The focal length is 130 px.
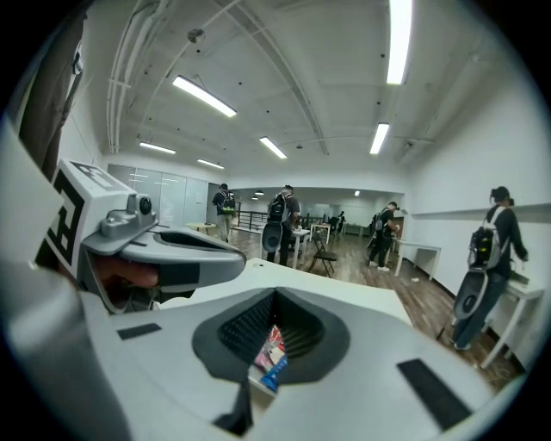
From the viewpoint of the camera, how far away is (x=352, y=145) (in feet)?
10.639

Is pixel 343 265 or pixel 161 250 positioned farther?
pixel 343 265

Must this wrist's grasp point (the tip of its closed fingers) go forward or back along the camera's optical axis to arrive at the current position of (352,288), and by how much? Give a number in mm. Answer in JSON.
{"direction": "forward", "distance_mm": 388}

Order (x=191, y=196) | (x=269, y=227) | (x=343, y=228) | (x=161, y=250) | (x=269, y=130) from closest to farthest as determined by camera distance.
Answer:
(x=161, y=250) → (x=269, y=227) → (x=269, y=130) → (x=191, y=196) → (x=343, y=228)

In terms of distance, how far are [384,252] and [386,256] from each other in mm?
552

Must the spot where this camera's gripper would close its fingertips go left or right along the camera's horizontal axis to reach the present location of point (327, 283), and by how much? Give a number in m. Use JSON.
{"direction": "right", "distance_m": 0.243}

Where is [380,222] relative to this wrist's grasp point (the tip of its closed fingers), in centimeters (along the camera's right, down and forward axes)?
(230.2, -3.1, 232.6)

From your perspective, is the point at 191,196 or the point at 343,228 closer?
the point at 191,196

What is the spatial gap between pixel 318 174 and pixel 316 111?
2.159m

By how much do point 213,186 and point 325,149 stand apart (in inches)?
197.13

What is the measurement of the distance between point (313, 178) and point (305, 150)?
1.065 m

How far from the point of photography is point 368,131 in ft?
8.223

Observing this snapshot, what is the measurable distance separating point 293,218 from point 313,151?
3466 mm

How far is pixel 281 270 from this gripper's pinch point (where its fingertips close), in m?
0.599

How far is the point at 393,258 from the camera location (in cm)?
309.9

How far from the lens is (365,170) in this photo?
3493mm

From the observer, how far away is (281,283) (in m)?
0.533

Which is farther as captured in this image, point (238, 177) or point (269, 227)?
point (238, 177)

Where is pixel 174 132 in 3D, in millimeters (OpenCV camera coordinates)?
(-3469, -3030, 3171)

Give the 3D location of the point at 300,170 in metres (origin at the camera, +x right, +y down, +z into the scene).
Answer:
(0.879, -1.885, 4.502)

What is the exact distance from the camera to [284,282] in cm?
53.9

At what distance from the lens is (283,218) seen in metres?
1.826

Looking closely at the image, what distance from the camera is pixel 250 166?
5363 millimetres

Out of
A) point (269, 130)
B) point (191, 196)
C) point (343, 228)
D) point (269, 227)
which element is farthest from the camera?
point (343, 228)

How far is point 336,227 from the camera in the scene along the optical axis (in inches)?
214.88

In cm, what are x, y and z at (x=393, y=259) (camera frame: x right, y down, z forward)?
(349.1, 114.5, 303.4)

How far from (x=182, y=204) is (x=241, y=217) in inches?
103.53
